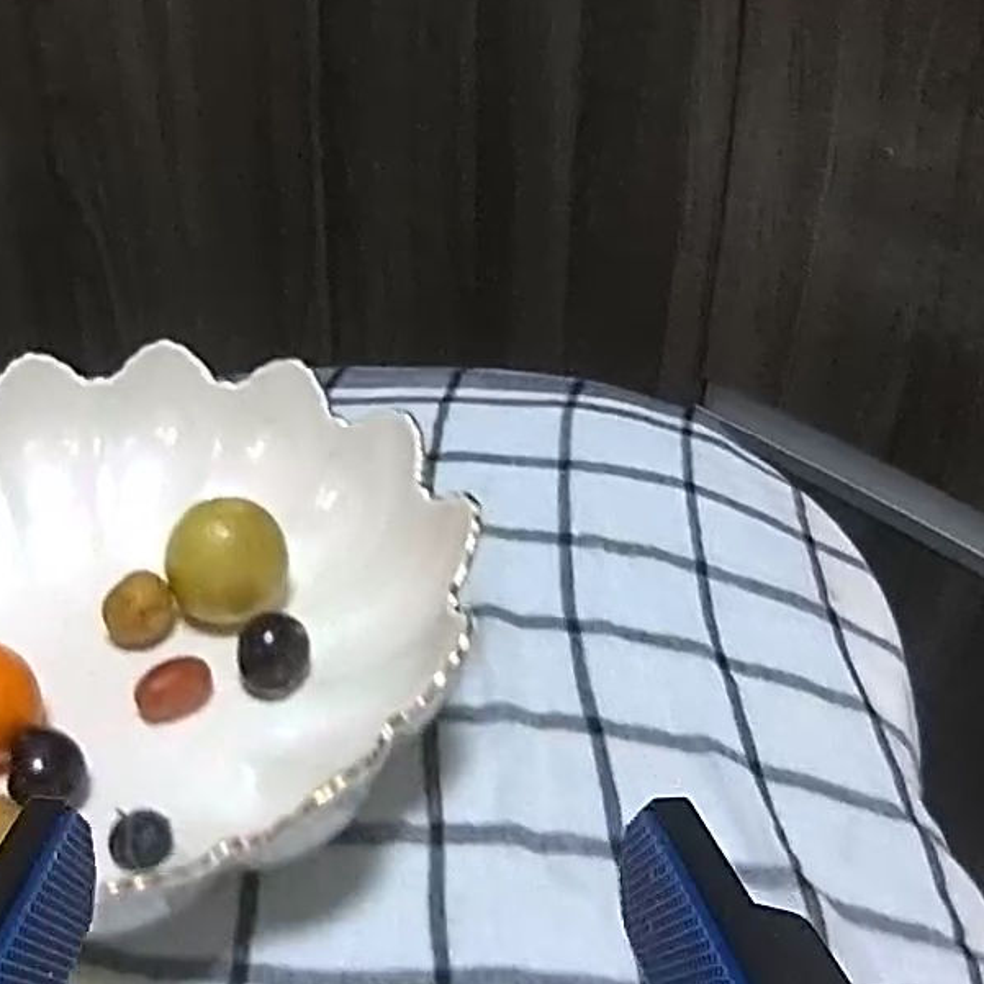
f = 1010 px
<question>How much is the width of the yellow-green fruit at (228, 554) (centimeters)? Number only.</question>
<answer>4.5</answer>
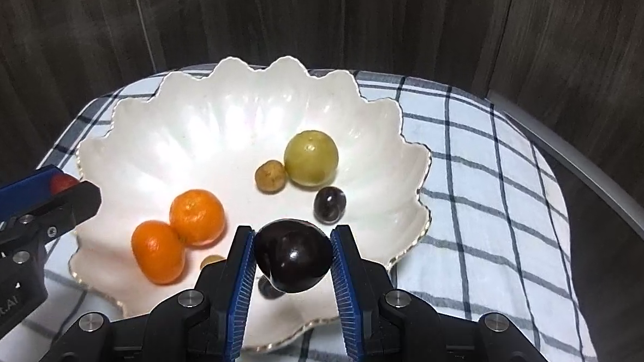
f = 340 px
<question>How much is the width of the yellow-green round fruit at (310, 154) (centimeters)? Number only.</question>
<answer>4.5</answer>
